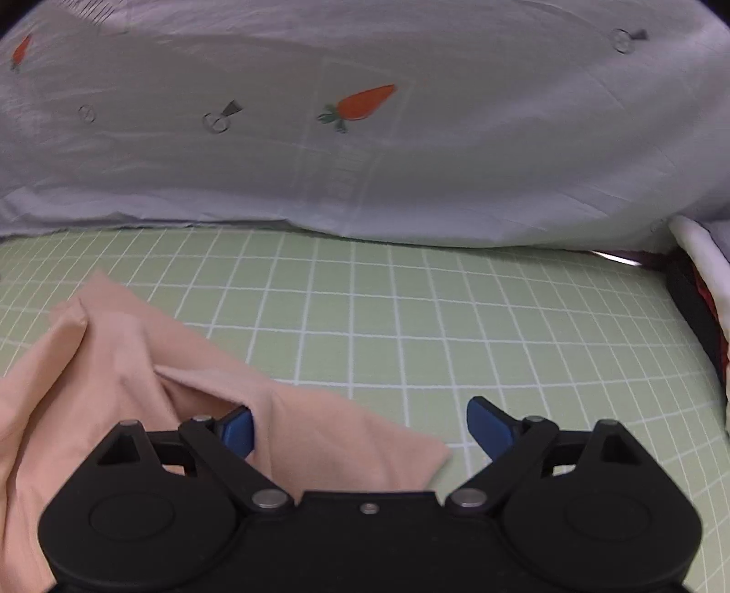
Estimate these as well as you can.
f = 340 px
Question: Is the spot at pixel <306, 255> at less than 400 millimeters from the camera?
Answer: yes

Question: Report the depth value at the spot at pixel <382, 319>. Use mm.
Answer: about 284 millimeters

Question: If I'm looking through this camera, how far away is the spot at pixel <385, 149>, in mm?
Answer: about 296 millimeters

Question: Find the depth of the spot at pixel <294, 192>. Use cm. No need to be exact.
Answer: about 34 centimeters

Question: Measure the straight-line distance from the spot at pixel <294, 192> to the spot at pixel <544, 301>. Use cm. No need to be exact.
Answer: about 29 centimeters

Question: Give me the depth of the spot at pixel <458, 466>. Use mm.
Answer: about 200 millimeters

